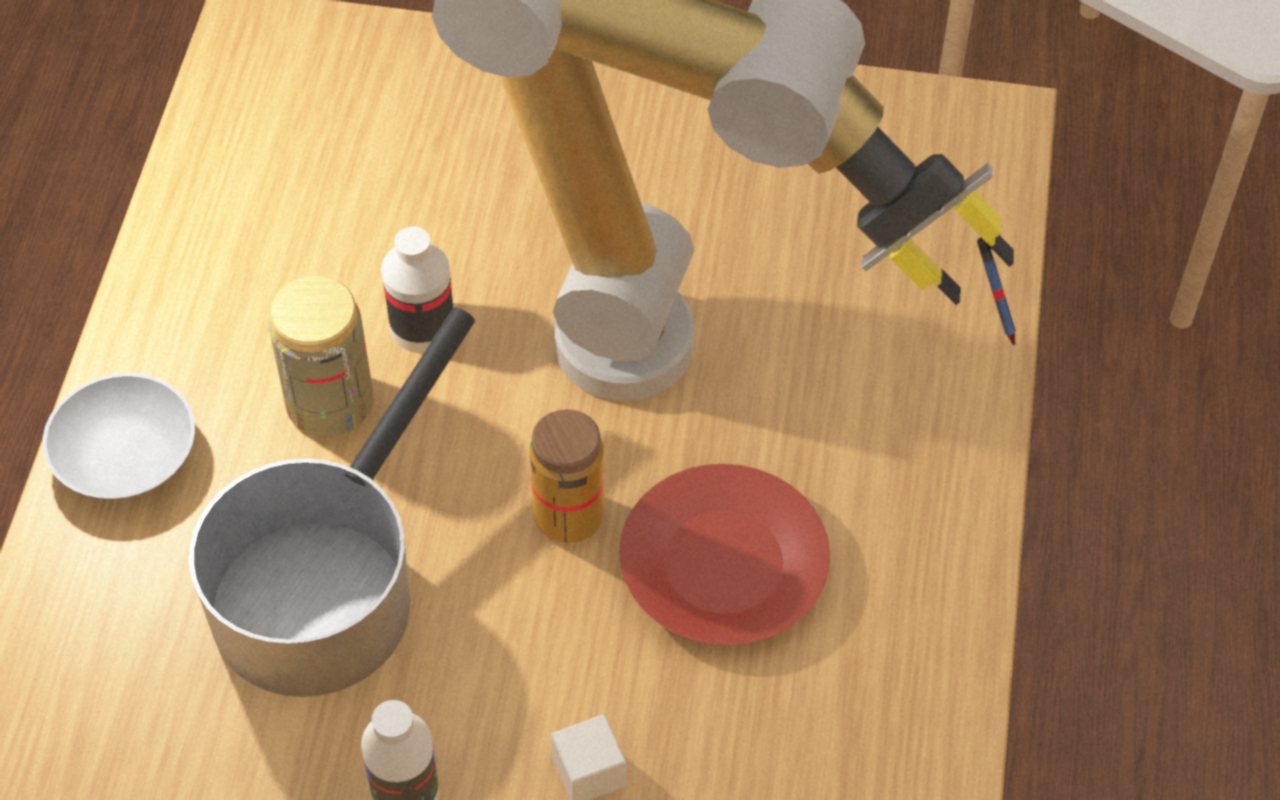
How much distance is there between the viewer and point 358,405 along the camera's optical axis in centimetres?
197.8

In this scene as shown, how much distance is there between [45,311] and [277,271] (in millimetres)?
893

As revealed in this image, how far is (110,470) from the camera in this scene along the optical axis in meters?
1.973

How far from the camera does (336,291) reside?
1.915 metres

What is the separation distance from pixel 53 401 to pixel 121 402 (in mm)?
855

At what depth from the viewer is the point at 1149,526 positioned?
8.928 ft

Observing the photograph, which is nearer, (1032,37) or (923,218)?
(923,218)

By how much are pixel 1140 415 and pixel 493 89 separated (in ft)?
3.296

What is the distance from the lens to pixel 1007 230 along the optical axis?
2.135m

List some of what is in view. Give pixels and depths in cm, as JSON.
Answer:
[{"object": "jar", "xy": [321, 356], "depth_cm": 190.0}]

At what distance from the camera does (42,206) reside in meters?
2.990

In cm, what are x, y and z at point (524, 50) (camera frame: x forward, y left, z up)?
(170.1, 8.5, 25.9)

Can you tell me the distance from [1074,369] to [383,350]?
1.108m

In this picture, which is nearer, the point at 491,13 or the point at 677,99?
the point at 491,13

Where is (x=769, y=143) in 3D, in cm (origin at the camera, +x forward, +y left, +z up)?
(173.4, -9.8, 19.3)

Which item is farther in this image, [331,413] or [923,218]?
[331,413]

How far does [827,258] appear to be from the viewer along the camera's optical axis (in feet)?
6.939

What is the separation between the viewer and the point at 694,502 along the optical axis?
1952 mm
